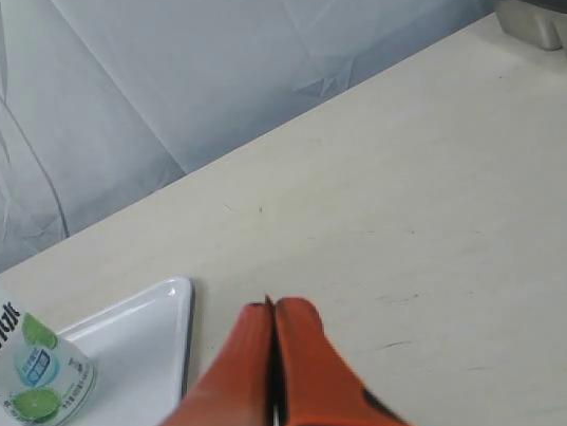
Straight-line distance, the spot at [506, 210] to the spot at [392, 311]? Report lengths in inches. Answer: 4.4 inches
Where along the depth axis is the spot at [114, 17], counting from the camera? Report lengths in inches. Answer: 25.1 inches
How far from the camera would you say the spot at [36, 409] is? Report lengths in inches. Answer: 16.2 inches
Find the distance between the spot at [429, 91] and the camera. Report lengths in inches. Answer: 22.3 inches
Along the optical axis, what's the offset from the spot at [506, 210] to the spot at [170, 284]? Report lengths in inches. Answer: 5.0 inches
